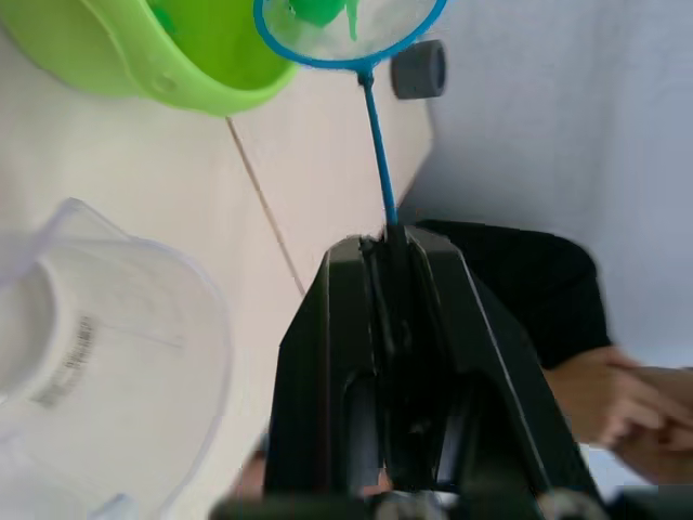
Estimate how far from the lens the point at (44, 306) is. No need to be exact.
Depth: 19 cm.

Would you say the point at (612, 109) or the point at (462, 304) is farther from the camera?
The point at (612, 109) is more distant.

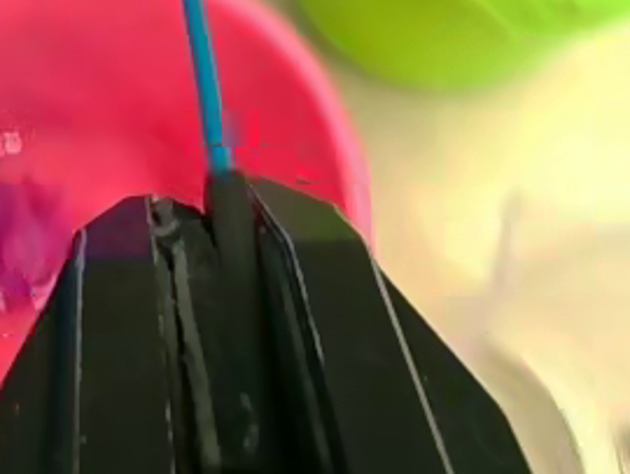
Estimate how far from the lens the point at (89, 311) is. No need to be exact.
Depth: 6 cm.

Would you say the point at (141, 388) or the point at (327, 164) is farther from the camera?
The point at (327, 164) is more distant.

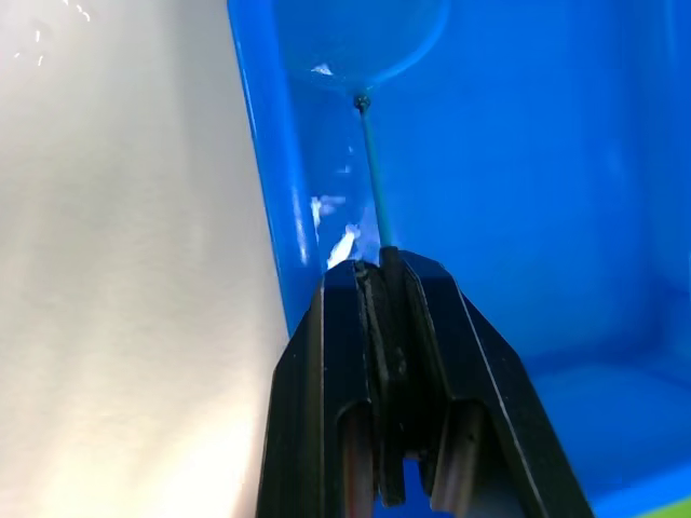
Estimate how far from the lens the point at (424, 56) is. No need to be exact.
Depth: 16 cm.

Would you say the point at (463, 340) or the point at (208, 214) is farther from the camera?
The point at (208, 214) is more distant.

